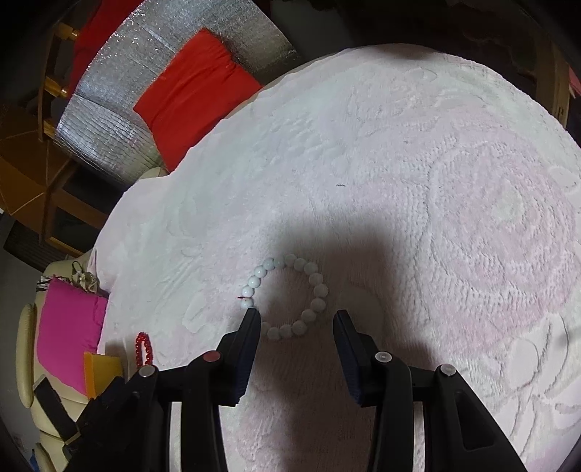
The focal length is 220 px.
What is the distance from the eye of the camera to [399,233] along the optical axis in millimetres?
125

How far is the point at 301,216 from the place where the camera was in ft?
0.562

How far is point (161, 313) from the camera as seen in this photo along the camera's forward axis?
231 millimetres

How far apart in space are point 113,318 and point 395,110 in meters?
0.640

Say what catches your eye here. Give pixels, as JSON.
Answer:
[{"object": "white bracelet", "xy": [287, 298]}]

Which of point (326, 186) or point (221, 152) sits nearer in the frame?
point (326, 186)

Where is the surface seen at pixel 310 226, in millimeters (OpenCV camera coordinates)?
(12, -22, 164)

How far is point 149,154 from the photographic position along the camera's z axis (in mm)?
787

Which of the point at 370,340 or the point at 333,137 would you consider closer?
the point at 370,340

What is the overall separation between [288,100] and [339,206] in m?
0.230

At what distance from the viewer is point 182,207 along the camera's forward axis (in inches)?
12.43

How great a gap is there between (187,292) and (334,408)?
178 millimetres

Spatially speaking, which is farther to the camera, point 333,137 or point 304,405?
point 333,137

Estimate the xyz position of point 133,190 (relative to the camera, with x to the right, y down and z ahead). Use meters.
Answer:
(-0.485, -0.198, 0.530)

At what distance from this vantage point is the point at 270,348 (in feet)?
0.469

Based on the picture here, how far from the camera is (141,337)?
24.2 cm

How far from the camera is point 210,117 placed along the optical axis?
1.753ft

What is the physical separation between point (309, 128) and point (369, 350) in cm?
21.8
